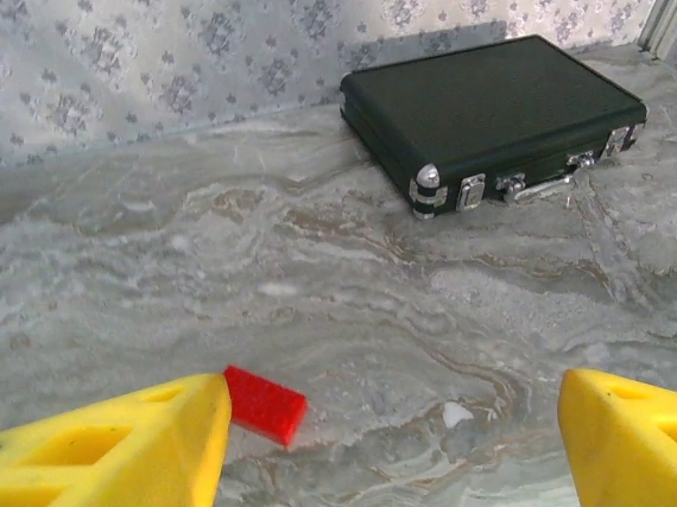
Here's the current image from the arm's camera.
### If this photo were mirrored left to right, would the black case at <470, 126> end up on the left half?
yes

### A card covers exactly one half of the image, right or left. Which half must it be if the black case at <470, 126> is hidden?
right

